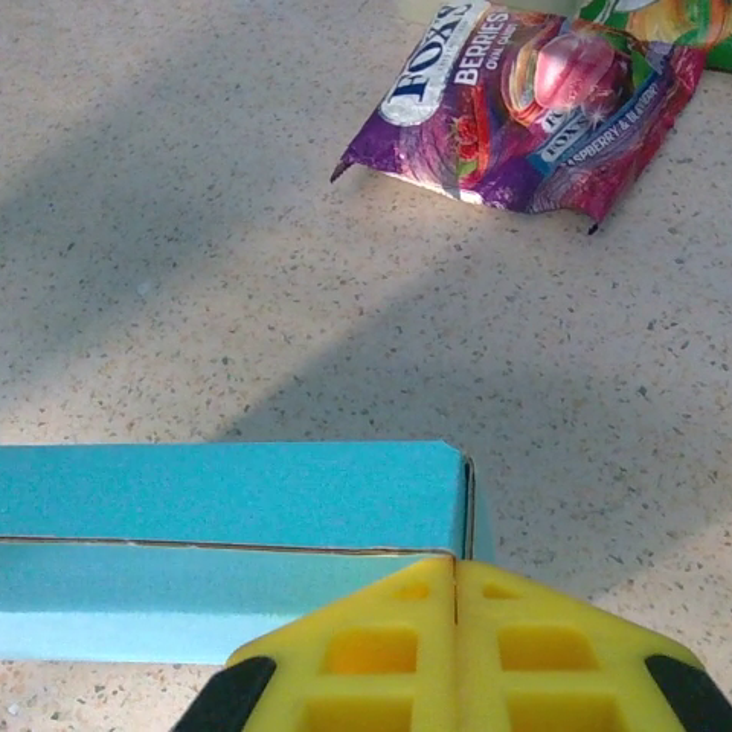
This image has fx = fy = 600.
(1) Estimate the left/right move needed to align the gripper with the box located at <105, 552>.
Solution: 6.3 cm left.
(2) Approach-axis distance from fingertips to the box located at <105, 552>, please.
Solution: About 1.2 cm.
